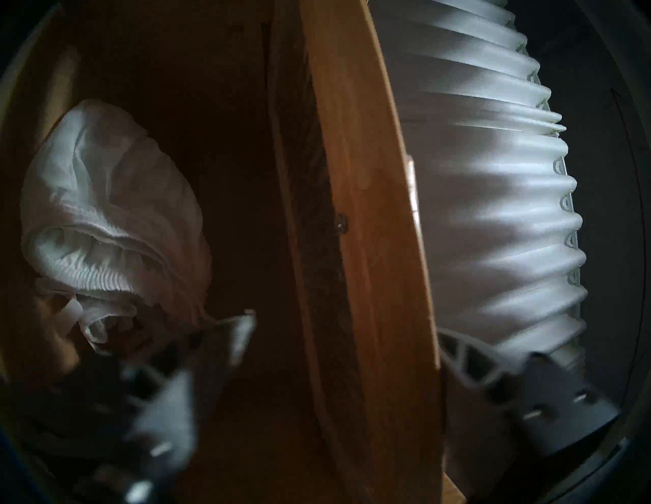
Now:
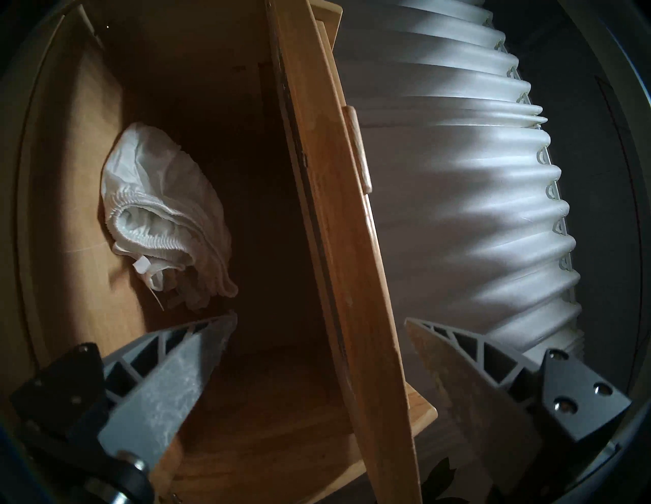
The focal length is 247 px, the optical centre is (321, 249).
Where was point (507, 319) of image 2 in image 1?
[514, 333]
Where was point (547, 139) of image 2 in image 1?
[565, 149]
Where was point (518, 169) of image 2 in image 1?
[534, 178]
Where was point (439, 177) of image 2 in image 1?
[455, 180]
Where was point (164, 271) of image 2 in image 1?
[105, 320]
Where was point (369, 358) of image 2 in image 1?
moved
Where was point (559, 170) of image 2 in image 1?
[574, 181]
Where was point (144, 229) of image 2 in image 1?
[77, 256]
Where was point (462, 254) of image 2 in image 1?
[474, 263]
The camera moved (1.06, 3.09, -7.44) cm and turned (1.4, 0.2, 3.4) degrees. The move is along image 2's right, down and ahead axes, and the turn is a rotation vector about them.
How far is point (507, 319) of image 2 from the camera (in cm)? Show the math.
In image 1: (514, 333)
Lens distortion: too large to triangulate
Depth by eye ≈ 124.8 cm
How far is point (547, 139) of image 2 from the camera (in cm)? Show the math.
In image 1: (565, 149)
Lens distortion: too large to triangulate
Depth by eye ≈ 134.5 cm
